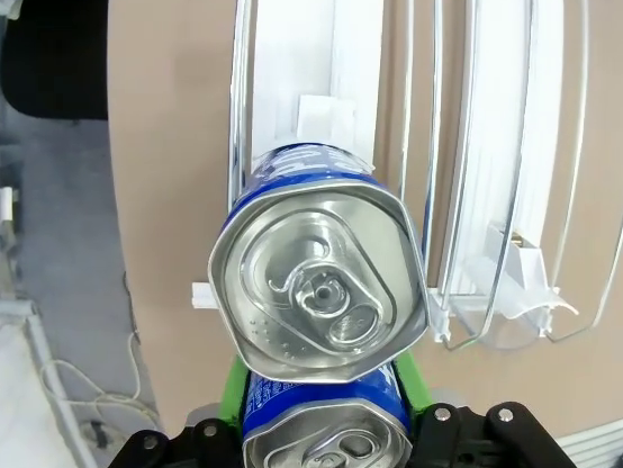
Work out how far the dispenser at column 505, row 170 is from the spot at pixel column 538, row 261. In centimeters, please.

5.9

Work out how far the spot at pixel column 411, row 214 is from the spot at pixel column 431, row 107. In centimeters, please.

6.2

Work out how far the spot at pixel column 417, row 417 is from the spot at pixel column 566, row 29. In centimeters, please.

24.4

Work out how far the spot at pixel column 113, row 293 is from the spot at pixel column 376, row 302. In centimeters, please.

130.9

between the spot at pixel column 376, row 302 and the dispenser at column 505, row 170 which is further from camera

dispenser at column 505, row 170

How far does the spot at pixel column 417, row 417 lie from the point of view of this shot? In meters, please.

0.106

